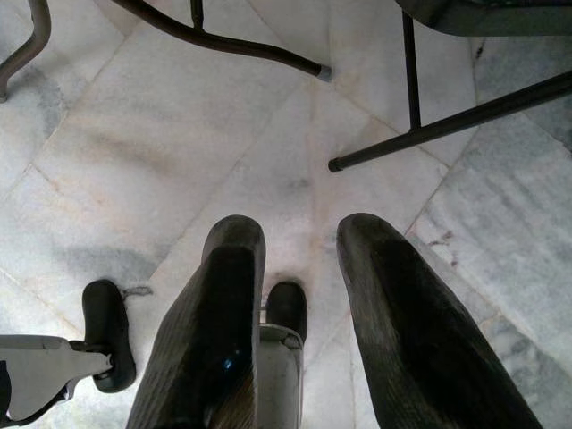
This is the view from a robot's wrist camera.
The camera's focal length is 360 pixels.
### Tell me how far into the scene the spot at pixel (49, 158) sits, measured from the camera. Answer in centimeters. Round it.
68cm

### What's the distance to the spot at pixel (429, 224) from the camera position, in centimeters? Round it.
65cm

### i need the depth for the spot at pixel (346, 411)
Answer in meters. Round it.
0.63m

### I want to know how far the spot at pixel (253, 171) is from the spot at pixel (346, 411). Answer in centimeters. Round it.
46cm

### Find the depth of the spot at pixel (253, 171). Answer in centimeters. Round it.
66cm

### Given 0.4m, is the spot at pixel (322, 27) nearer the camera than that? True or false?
false

